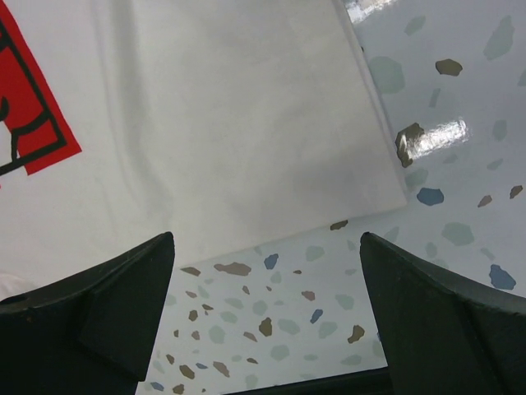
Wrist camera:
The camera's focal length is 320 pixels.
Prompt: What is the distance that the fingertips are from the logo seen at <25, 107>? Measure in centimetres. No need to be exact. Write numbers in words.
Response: twenty-four centimetres

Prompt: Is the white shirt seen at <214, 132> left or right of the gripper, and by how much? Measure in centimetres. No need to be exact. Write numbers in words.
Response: left four centimetres

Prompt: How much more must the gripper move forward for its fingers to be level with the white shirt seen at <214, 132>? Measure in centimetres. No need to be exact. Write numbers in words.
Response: ten centimetres

